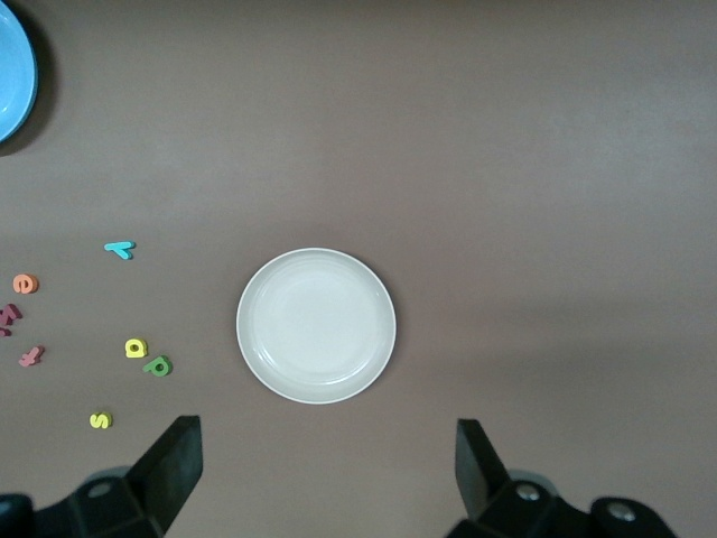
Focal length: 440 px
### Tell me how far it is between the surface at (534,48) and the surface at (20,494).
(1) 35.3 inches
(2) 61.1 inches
1

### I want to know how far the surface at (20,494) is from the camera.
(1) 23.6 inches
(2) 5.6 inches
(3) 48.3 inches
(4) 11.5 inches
1

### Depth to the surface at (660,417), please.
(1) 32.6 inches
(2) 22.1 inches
2

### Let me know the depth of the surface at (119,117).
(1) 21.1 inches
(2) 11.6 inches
1

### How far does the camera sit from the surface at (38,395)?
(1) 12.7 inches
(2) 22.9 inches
2

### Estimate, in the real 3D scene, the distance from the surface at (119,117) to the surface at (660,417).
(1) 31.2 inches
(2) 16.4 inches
1

